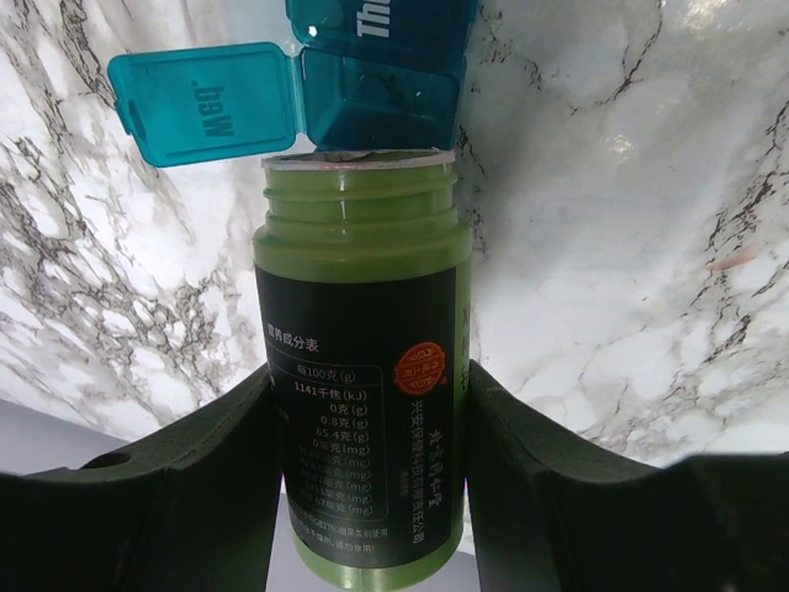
Say how far the dark label at pixel (x=364, y=307) is from the long teal-blue plastic pill organizer at pixel (x=384, y=85).
5.4cm.
Camera-to-long teal-blue plastic pill organizer at pixel (x=384, y=85) range?
11.1cm.
Please tell me the depth of the dark label at pixel (x=364, y=307) as seen from the camera.
9.3cm.
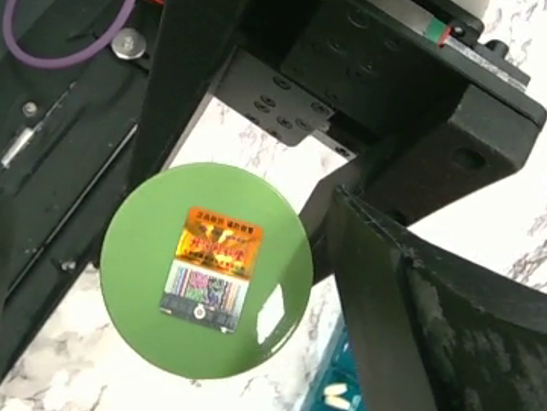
Camera-to-lid at pixel (x=205, y=269) range?
13.4cm.
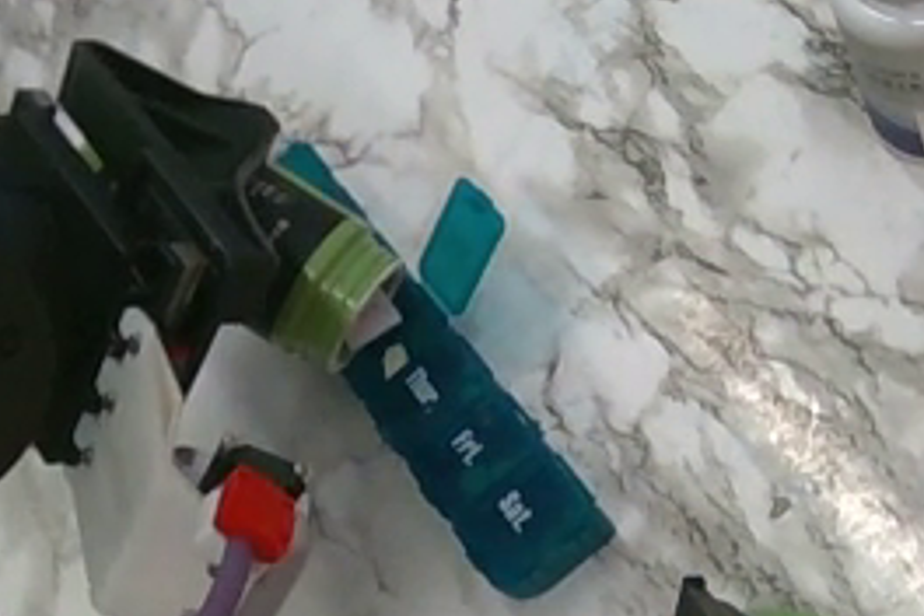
Camera-to-pill organizer at pixel (x=470, y=453) range?
42.2cm.
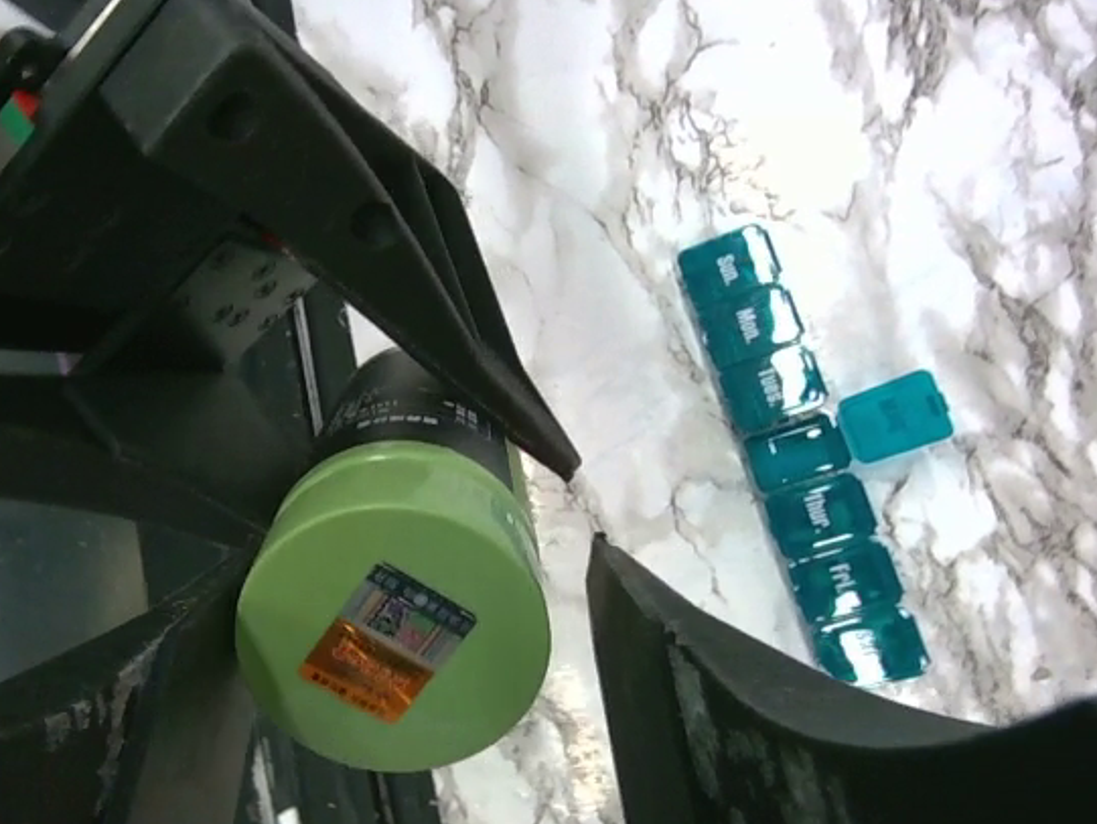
Camera-to-teal pill organizer at pixel (x=801, y=463) range?
33.5cm.
